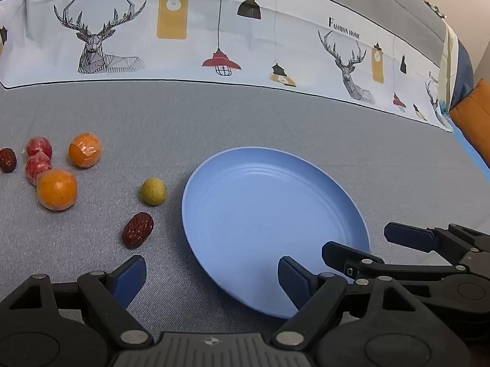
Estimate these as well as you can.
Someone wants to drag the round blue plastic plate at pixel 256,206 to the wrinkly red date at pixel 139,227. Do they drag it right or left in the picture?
left

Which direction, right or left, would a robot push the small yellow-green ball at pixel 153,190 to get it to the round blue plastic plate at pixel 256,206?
right

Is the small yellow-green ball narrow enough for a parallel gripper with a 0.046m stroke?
yes

